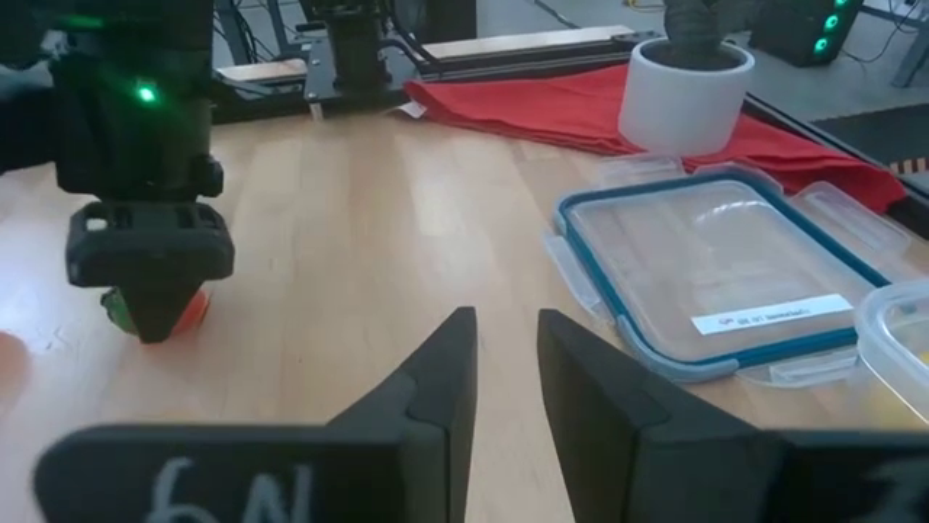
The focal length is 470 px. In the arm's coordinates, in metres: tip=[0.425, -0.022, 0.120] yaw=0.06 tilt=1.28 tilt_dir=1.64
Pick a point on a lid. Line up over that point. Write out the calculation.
Lid: at (733, 288)
Going straight down, the gripper lands: below the picture
Offset right in the picture ≈ 0.149 m
Offset up in the picture ≈ 0.143 m
Picture right, in the arm's axes = (cos(yaw), sin(yaw)) = (cos(0.06), sin(0.06)) = (0.998, 0.060)
Picture up, in the arm's axes = (-sin(yaw), cos(yaw)) = (-0.060, 0.998)
Move = offset right × picture right + offset up × picture up = 0.149 × (0.998, 0.060) + 0.143 × (-0.060, 0.998) = (0.140, 0.152) m
New position = tip + move = (0.425, -0.022) + (0.140, 0.152) = (0.565, 0.130) m
Distance to move = √(0.140² + 0.152²) = 0.207 m
Lined up to begin with (within 0.02 m)? 0.207 ≥ 0.02, so no
